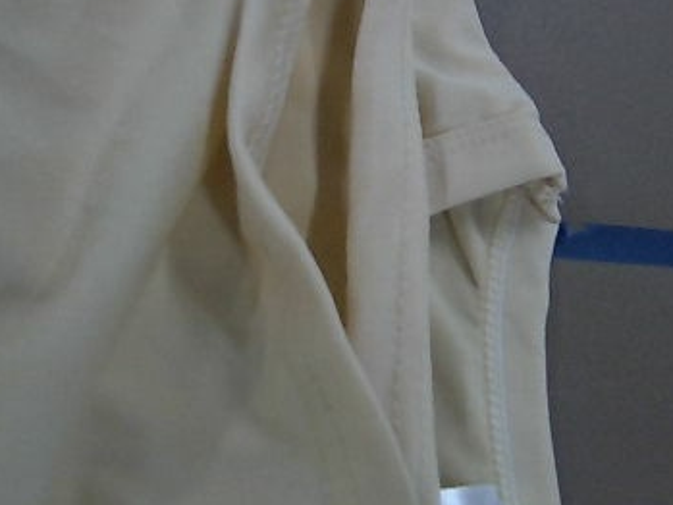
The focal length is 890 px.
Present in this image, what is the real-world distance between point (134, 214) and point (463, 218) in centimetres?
7.9

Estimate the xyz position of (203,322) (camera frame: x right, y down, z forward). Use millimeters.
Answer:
(-29, 15, 198)

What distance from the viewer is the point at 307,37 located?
21.6cm

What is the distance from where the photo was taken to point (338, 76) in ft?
0.703

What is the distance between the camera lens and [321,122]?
0.697ft

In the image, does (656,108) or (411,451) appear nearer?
(411,451)

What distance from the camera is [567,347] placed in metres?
0.221

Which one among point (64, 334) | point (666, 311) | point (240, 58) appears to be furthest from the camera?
point (666, 311)

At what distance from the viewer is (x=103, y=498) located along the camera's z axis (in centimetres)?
18.7

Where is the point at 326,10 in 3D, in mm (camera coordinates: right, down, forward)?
(-2, -60, 217)

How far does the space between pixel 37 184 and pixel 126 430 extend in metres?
0.054

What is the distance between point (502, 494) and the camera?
206 mm

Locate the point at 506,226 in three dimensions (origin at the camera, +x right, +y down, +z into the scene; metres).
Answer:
(0.043, -0.007, 0.222)

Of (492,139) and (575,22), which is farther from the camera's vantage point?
(575,22)

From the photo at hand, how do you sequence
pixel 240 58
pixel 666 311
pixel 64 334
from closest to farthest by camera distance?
pixel 64 334
pixel 240 58
pixel 666 311

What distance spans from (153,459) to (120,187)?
57 millimetres

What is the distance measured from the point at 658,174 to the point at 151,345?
0.140 metres

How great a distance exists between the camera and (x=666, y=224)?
23.5 cm

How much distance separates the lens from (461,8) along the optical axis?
228mm

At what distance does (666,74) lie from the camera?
24.5cm

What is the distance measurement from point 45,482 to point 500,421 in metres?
0.099

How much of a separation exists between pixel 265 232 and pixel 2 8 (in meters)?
0.071

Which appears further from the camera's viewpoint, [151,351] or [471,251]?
[471,251]
